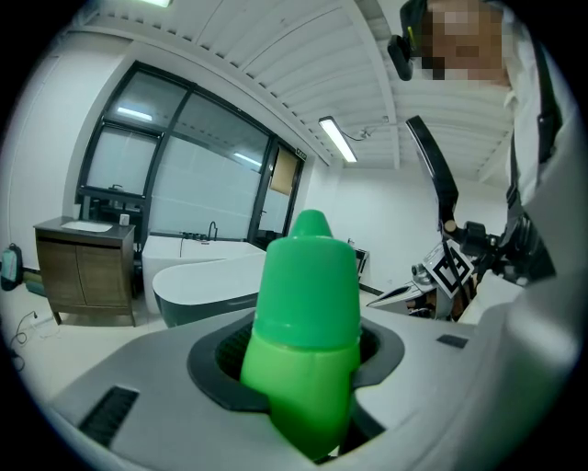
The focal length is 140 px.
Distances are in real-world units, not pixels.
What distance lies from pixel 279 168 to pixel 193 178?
150.9 centimetres

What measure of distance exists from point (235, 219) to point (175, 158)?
121.1 centimetres

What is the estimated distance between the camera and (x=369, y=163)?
2.662m

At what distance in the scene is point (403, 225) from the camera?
2.244m

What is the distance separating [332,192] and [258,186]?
1.688 meters

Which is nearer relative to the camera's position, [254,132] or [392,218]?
[254,132]

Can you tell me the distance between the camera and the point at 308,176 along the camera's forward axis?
278.6 centimetres

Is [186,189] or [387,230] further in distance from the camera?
[387,230]

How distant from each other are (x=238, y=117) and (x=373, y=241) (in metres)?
3.268

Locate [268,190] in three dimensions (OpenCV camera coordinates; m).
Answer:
(-0.473, -0.774, 2.412)

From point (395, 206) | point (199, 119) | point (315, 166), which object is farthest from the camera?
point (315, 166)

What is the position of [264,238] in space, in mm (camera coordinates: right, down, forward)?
(-589, 94, 2604)

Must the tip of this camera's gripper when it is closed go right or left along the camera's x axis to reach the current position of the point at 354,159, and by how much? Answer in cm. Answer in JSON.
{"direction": "right", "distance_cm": 103.3}

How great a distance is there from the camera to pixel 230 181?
6.192 ft

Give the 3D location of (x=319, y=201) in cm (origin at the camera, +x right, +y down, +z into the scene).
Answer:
(55.7, -75.6, 311.4)

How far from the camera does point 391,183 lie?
7.869 feet

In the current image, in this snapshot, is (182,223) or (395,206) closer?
(182,223)

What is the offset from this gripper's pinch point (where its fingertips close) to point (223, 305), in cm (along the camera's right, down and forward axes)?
(-42.1, 36.5, 59.1)

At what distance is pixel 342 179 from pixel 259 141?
2.003m

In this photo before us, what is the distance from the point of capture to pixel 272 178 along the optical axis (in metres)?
2.395

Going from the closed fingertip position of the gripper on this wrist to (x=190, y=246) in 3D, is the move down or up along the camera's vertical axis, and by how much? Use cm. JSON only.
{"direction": "down", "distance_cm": 9.9}

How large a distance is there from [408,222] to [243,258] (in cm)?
284.4

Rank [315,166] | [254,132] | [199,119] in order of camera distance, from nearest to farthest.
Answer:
[199,119]
[254,132]
[315,166]

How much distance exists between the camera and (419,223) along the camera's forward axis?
6.772 ft

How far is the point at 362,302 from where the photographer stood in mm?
2093

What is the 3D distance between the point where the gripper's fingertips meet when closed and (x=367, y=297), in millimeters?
2805

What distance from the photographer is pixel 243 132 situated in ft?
5.970
